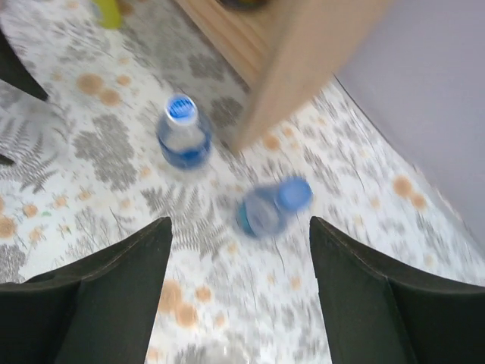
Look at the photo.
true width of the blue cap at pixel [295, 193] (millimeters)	31
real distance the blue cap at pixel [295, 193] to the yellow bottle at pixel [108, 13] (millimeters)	454
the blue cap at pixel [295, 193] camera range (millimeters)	275
